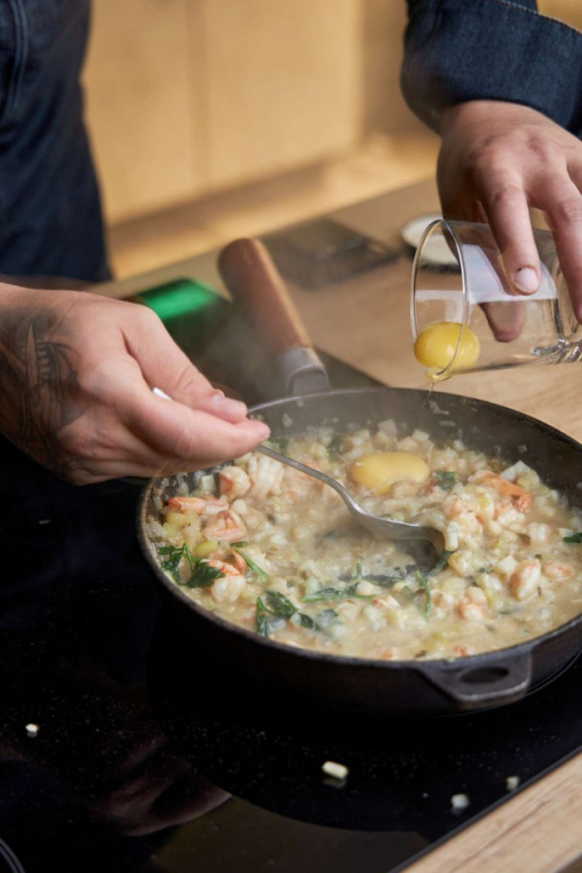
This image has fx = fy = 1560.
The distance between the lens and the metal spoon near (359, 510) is 853 mm.
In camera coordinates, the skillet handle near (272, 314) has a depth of 997 mm.
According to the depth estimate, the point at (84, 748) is 749 mm from the camera.
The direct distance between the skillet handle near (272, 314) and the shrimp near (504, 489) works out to 211 mm.
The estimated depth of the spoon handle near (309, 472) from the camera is 856 mm.
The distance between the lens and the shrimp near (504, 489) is 871 mm.
